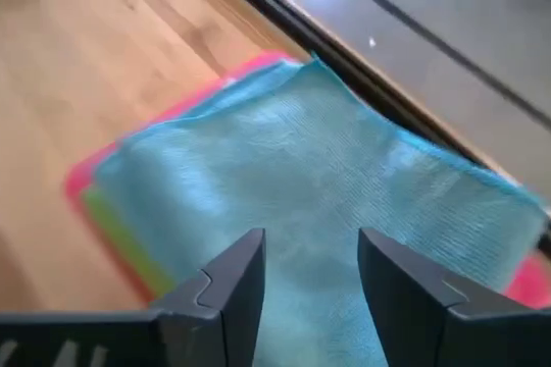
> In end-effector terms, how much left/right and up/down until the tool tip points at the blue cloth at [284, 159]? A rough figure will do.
left: 1 centimetre, up: 0 centimetres
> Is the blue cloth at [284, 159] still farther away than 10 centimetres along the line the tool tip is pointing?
nope
